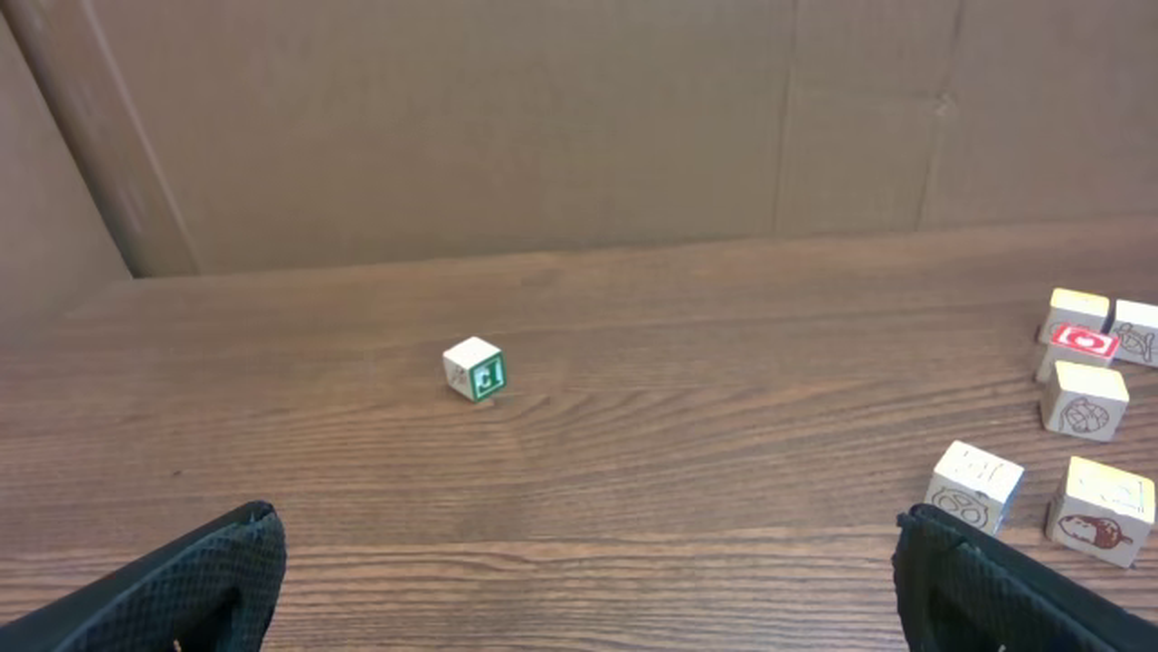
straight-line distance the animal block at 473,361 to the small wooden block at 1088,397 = 14 in
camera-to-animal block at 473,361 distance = 15 in
